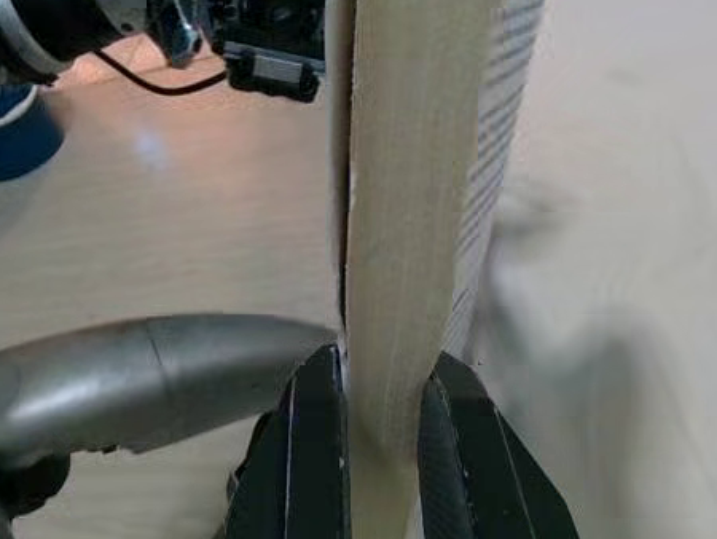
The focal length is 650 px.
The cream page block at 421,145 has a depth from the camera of 3 inches.
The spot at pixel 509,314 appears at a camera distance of 15 inches.
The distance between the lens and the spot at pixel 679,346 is 14 inches.
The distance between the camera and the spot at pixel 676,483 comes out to 11 inches.
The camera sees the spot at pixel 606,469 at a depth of 12 inches.
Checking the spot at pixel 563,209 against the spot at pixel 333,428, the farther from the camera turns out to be the spot at pixel 563,209.
